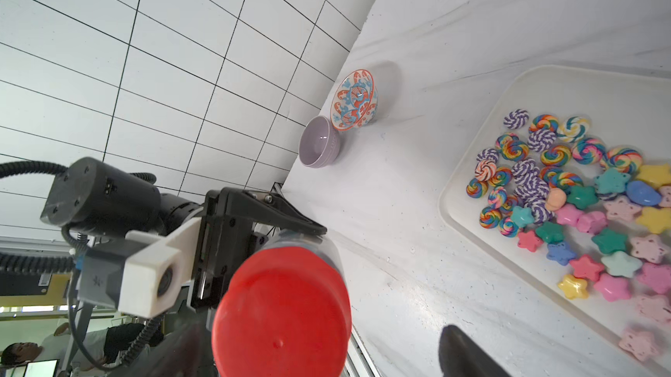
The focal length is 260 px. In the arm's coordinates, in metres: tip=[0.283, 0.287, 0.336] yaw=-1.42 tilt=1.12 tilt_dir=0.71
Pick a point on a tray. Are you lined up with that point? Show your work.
Tray: pixel (560, 91)
Where the gripper would land if it went straight down: (530, 322)
Gap right in the picture ~ 0.094 m
Gap up in the picture ~ 0.238 m
Picture right, in the arm's axes = (cos(yaw), sin(yaw)) = (cos(-1.42), sin(-1.42)) = (0.150, -0.989)
Picture up, in the arm's axes = (-sin(yaw), cos(yaw)) = (0.989, 0.150)
Move = gap right * picture right + gap up * picture up = 0.094 * (0.150, -0.989) + 0.238 * (0.989, 0.150) = (0.249, -0.057) m
New position = tip + move = (0.283, 0.287) + (0.249, -0.057) = (0.532, 0.230) m
Length of the move = sqrt(0.249**2 + (-0.057)**2) = 0.255 m
Lined up (within 0.02 m)? 0.255 >= 0.02, so no
